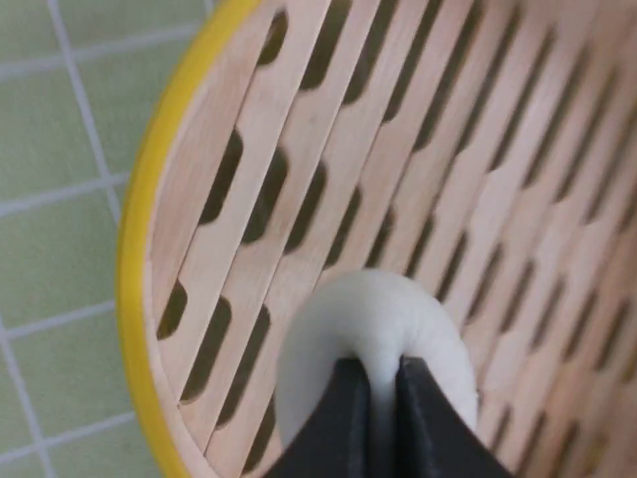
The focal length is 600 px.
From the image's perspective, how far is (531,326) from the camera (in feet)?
0.772

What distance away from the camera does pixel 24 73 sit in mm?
220

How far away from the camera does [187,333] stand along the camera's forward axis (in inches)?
7.74

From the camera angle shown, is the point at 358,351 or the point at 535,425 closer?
the point at 358,351

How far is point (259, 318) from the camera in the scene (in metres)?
0.207

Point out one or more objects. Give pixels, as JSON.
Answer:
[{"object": "off-white steamed bun", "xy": [381, 318]}]

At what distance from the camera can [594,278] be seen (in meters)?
0.241

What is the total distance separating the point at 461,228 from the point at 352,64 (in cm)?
7.3

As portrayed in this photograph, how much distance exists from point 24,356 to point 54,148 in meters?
0.077

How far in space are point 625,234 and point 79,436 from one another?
23.1 cm

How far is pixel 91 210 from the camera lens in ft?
0.749

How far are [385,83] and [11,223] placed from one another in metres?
0.143

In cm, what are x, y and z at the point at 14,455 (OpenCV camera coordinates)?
(-11.2, 8.0, 22.8)

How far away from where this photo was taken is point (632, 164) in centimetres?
24.2

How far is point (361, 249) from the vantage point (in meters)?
0.216

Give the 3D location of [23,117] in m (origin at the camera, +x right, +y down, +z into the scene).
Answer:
(-0.105, -0.043, 0.221)

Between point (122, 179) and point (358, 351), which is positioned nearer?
point (358, 351)
